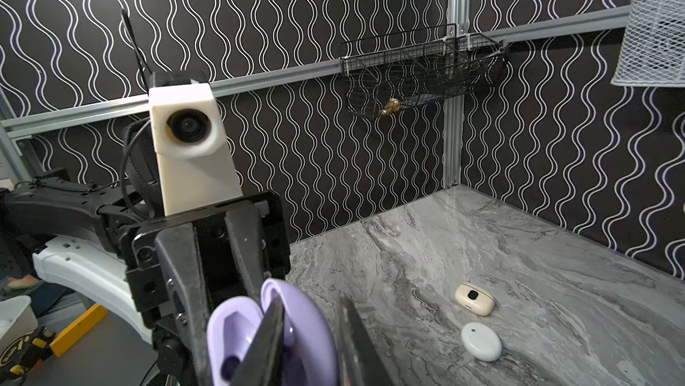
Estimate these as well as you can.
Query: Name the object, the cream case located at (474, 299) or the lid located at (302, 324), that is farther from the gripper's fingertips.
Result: the cream case
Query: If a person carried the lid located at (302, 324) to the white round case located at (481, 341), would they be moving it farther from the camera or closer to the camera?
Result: farther
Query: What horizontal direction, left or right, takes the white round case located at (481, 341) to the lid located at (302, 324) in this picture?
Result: left
